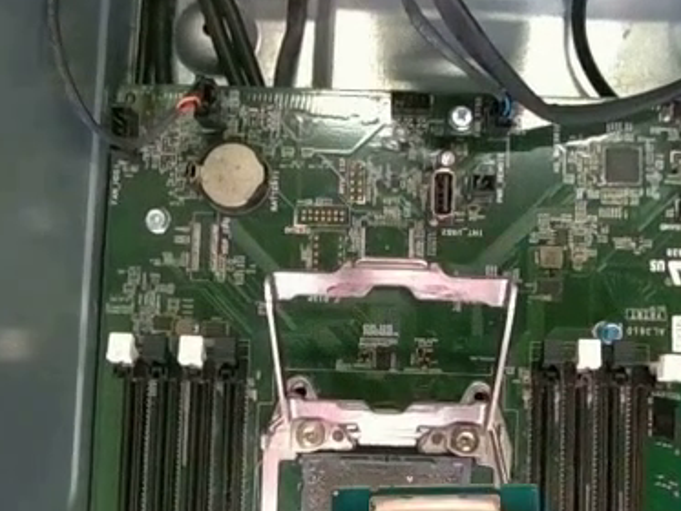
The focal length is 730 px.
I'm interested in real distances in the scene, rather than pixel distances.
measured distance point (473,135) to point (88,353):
0.14 metres.
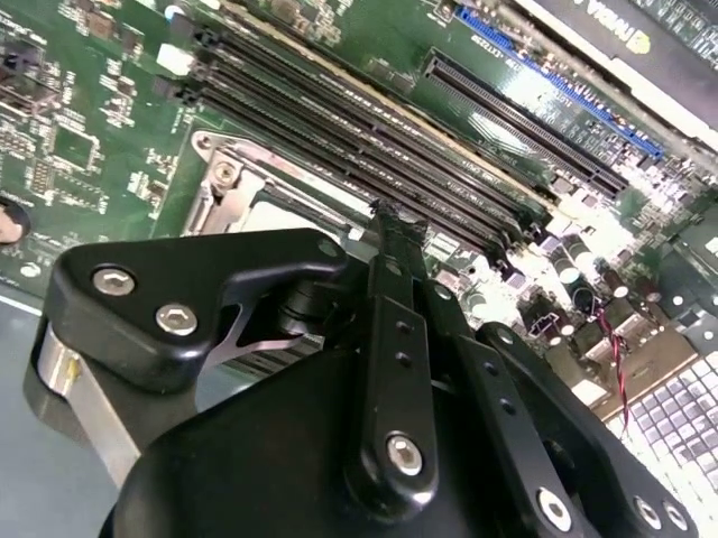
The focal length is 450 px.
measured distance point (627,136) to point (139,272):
0.17 metres.
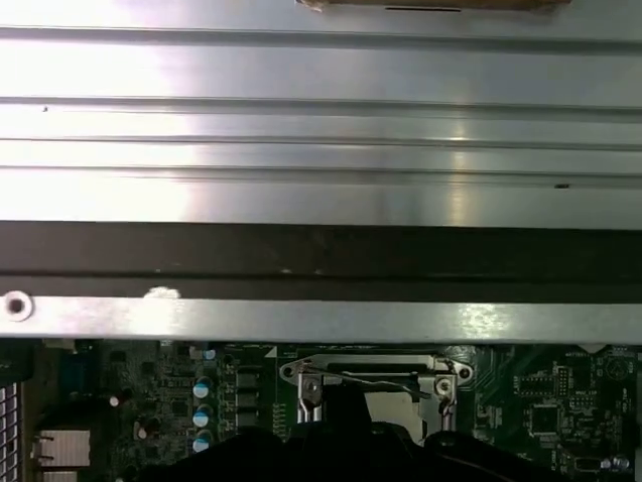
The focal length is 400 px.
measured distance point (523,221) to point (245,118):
0.18 metres.
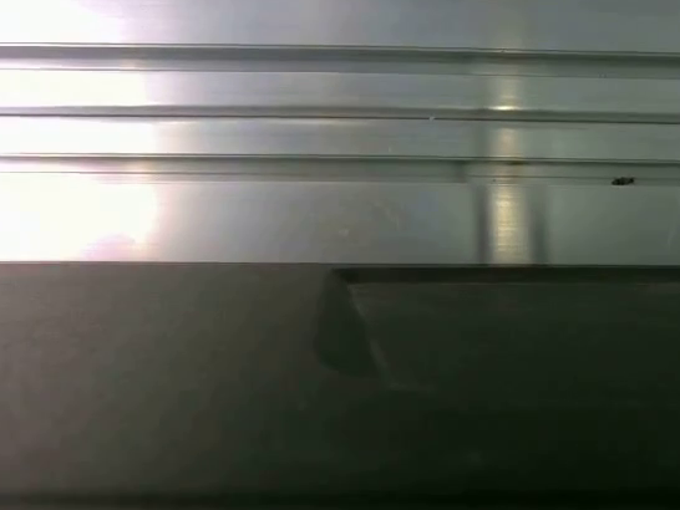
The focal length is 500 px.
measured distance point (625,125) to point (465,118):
0.07 metres.
